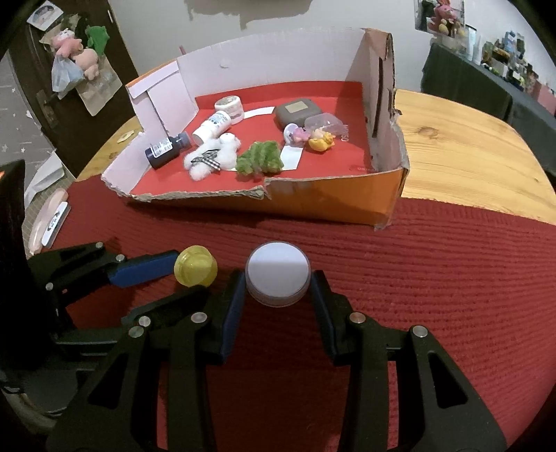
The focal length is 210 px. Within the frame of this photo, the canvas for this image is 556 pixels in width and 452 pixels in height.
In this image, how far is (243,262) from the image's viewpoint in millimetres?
142

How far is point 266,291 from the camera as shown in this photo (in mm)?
112

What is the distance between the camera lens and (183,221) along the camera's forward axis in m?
0.17

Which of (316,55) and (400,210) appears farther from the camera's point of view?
(316,55)

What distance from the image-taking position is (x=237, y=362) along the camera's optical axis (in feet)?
0.34

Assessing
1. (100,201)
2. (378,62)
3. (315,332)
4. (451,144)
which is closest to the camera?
(315,332)

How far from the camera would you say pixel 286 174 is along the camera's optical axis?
176 mm

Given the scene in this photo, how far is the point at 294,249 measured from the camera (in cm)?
12.7

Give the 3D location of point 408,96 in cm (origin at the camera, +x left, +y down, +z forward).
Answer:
(-21.7, -20.5, 25.9)

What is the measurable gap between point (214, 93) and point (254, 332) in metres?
0.32

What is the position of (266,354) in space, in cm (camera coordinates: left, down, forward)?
(0.6, 7.6, 10.6)

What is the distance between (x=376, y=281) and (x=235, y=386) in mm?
107

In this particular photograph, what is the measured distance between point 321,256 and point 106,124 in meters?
1.51

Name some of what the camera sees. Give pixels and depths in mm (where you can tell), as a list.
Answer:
- white bottle (212, 129): 223 mm
- white-topped round jar (277, 275): 118 mm
- dark blue paint bottle (167, 148): 219 mm
- clear plastic shell (323, 122)
- tape roll (229, 104): 233 mm
- torn orange cardboard box (334, 202): 115 mm

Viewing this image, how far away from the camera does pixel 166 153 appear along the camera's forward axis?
0.725ft

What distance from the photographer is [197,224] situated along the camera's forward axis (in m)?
0.17

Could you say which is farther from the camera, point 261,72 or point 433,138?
point 261,72

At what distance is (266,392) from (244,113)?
12.08 inches
